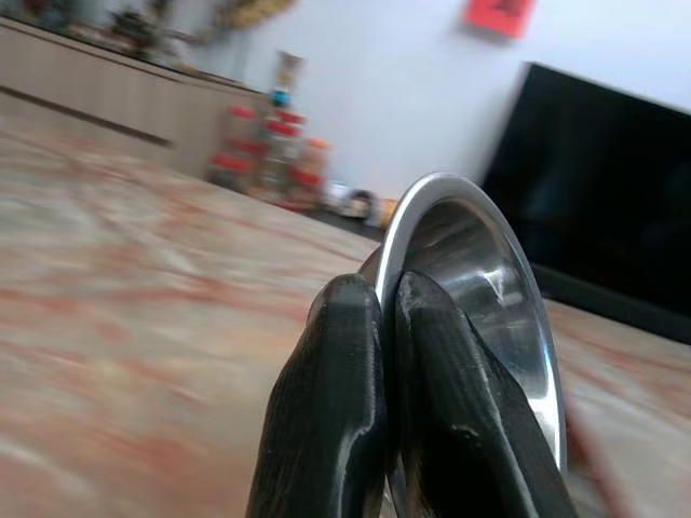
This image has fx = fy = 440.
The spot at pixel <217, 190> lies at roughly eight hundred fourteen millimetres from the camera.
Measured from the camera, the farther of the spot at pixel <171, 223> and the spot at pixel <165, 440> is the spot at pixel <171, 223>.
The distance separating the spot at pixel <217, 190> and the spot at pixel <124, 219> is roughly two hundred eighty-five millimetres.
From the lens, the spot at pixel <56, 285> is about three hundred sixty-five millimetres away.
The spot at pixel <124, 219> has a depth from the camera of five hundred forty-two millimetres.
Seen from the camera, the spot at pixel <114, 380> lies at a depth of two hundred eighty-three millimetres.
